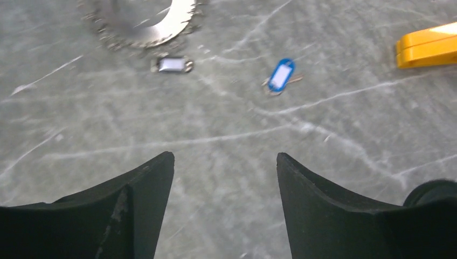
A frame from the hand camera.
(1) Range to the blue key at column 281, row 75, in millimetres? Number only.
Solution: 307
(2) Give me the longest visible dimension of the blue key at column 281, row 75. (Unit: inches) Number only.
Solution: 2.0
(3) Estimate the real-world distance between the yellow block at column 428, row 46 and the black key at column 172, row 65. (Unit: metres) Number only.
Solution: 0.308
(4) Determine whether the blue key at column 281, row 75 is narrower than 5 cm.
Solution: Yes
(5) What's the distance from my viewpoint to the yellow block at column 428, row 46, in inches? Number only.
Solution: 10.4
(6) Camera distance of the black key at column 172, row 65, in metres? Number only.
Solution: 0.310
